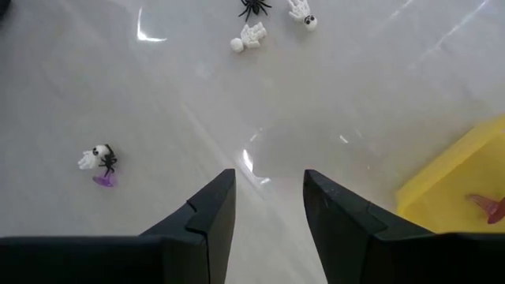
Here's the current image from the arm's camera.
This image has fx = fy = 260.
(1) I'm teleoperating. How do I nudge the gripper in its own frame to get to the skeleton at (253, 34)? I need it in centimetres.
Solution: 0.9cm to the left, then 6.5cm up, then 15.2cm forward.
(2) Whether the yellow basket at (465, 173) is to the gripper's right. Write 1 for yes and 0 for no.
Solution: 1
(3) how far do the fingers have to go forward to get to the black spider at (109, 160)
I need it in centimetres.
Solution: Roughly 14.7cm.
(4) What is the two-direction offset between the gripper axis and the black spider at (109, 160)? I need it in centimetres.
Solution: 15.9cm to the left, then 5.6cm down.
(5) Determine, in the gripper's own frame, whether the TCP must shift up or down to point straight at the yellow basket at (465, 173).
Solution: Down.
